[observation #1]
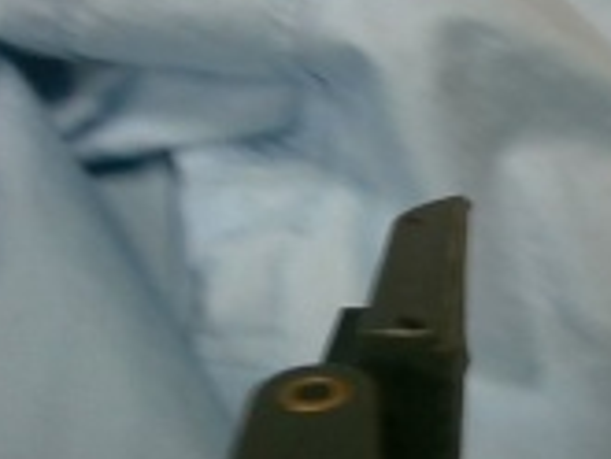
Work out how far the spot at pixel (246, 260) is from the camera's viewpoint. Roughly 15.7 centimeters
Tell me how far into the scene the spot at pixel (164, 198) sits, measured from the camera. Roughly 17.3 centimeters
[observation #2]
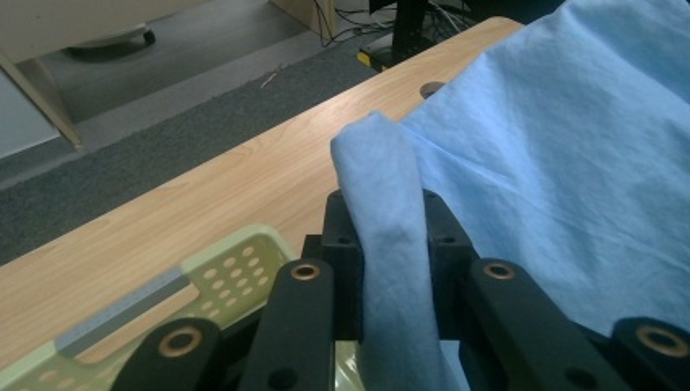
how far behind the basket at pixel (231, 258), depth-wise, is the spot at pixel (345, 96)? Roughly 22.5 centimeters
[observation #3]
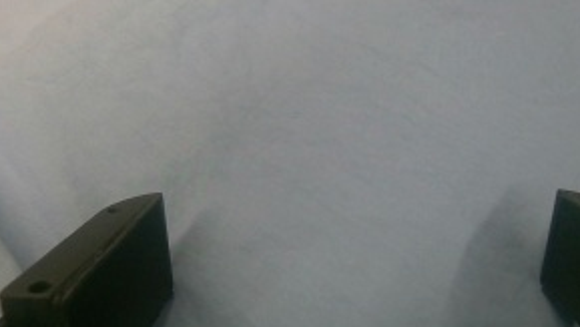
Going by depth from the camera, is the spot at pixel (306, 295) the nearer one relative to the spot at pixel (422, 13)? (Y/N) Y
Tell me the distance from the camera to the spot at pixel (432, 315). Roughly 10.1 centimeters
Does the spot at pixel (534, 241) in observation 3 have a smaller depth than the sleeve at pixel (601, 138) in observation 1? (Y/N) Y
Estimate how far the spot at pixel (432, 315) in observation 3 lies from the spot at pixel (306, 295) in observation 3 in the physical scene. Roughly 3.1 centimeters
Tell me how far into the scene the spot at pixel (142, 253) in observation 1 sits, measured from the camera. Roughly 17.3 centimeters
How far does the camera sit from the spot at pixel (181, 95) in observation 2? Roughly 144.7 centimeters
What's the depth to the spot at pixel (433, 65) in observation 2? Roughly 52.0 centimeters
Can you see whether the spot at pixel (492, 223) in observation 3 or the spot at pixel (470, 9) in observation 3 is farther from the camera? The spot at pixel (470, 9) in observation 3
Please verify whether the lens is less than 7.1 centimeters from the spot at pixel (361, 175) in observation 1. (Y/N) N
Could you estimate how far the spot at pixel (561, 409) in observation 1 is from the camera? Roughly 12.6 centimeters
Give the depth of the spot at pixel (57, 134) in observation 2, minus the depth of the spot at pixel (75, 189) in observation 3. 108.5 centimeters
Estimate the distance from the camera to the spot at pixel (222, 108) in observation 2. Roughly 138.9 centimeters
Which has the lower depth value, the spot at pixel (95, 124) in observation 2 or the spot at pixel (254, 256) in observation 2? The spot at pixel (254, 256) in observation 2
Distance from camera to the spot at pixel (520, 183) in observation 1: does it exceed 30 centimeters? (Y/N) N
